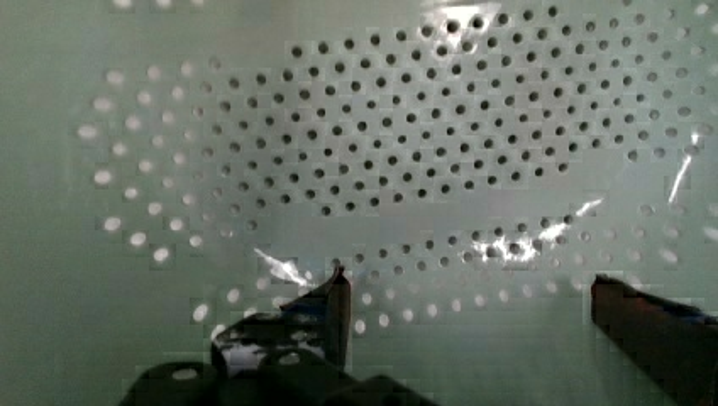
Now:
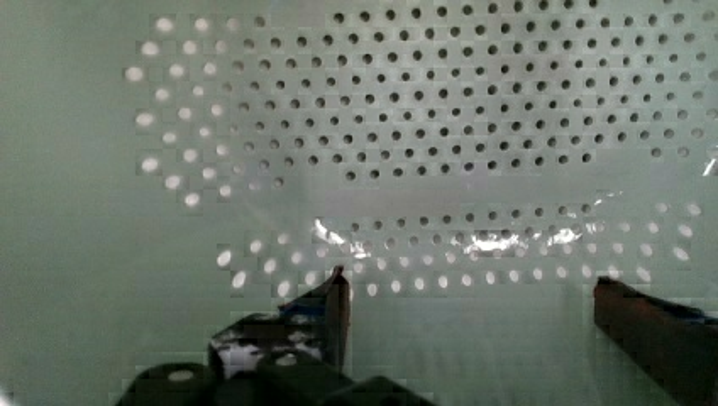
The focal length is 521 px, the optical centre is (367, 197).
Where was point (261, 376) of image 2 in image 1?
on the gripper
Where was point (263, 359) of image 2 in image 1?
on the gripper
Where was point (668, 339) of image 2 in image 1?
on the gripper
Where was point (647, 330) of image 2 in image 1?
on the gripper
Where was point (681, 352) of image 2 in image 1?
on the gripper
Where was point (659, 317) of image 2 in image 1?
on the gripper
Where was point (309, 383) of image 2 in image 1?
on the gripper
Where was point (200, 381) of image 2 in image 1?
on the gripper
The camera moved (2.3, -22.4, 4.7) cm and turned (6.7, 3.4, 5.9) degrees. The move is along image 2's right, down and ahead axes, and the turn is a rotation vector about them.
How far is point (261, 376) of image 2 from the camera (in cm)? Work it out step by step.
Same point in image 1: it moves with the camera, so can't triangulate
Depth ≈ 10.4 cm
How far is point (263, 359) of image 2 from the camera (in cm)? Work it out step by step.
Same point in image 1: it moves with the camera, so can't triangulate
Depth ≈ 10.7 cm
